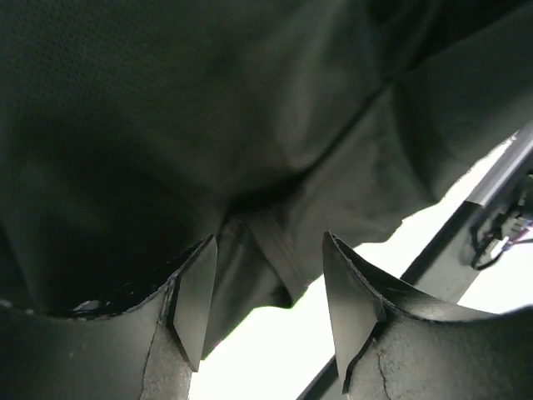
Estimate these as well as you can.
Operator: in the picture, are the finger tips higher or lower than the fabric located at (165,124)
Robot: Lower
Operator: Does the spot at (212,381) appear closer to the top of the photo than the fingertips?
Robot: No
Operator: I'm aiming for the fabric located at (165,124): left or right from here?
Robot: Left
